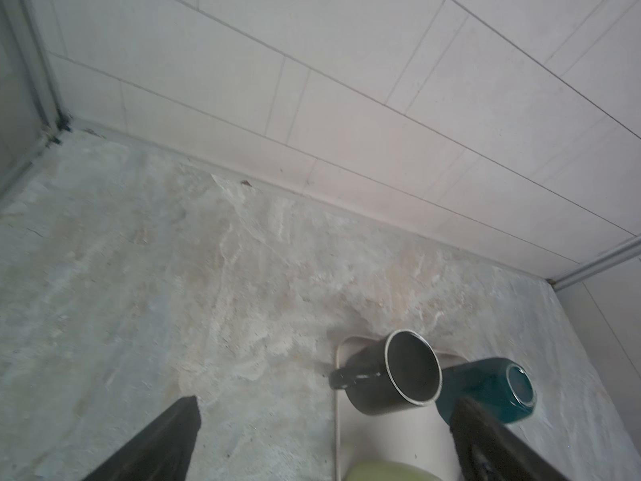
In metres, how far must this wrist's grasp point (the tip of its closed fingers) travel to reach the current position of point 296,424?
0.265

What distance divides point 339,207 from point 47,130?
488 millimetres

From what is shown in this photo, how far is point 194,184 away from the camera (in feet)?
1.452

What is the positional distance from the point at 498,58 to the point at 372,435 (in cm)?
50.5

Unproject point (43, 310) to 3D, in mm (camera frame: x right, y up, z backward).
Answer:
(-286, -68, -278)

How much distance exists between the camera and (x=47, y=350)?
0.261m

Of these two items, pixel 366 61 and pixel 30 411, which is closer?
pixel 30 411

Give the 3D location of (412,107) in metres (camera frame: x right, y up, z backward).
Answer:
(0.146, 0.195, -0.433)

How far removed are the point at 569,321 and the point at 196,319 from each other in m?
0.958

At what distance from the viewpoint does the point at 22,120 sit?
0.393 metres

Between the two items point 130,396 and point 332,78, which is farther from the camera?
point 332,78

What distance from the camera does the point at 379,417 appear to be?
348 mm

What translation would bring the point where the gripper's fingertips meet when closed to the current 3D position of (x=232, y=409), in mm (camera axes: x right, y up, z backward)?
(-99, -121, -202)

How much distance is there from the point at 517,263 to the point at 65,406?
93.3 centimetres

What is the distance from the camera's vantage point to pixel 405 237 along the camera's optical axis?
1.935ft

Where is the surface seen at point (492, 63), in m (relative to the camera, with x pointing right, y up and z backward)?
(0.243, 0.230, -0.386)

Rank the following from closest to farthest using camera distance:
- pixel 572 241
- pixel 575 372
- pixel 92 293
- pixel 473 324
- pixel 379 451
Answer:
pixel 92 293 < pixel 379 451 < pixel 473 324 < pixel 575 372 < pixel 572 241

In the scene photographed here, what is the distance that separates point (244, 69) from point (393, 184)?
1.049 feet

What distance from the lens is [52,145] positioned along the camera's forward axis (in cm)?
39.5

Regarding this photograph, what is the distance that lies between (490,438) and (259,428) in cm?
29.0

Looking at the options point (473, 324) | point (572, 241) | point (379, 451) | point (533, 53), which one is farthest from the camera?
point (572, 241)

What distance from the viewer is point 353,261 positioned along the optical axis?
48.8 cm

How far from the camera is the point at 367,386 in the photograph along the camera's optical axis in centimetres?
30.4

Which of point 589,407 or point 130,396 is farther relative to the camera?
point 589,407

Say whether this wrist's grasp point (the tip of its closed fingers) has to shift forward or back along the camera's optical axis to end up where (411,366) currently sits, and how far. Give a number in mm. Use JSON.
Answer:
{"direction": "forward", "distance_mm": 207}

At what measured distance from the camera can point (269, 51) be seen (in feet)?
1.243

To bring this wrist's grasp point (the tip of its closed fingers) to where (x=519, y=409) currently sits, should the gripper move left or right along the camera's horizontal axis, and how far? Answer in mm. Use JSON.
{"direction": "right", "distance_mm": 244}
